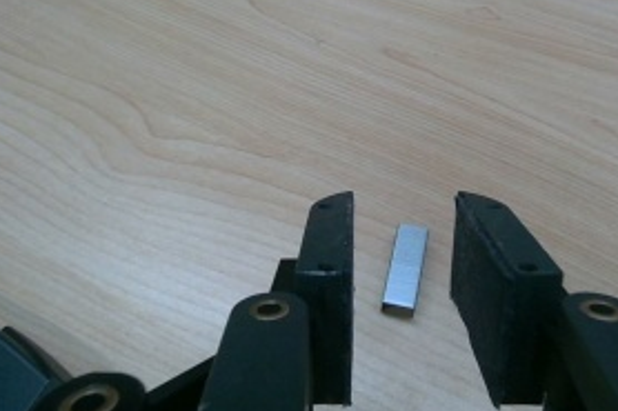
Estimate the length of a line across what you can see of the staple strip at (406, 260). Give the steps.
True size ≈ 3.7 cm
Opposite edges: (397, 314), (413, 224)
Size in pixels = √((413 − 397)² + (314 − 224)²) = 91 px
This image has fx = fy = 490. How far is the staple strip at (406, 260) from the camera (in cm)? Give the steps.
Distance = focal length × true size ÷ size in pixels = 490 × 3.7 ÷ 91 = 19.9 cm
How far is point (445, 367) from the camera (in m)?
0.175
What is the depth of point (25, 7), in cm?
28.8
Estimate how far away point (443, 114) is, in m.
0.242
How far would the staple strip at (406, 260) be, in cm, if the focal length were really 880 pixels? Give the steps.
Distance = focal length × true size ÷ size in pixels = 880 × 3.7 ÷ 91 = 35.8 cm
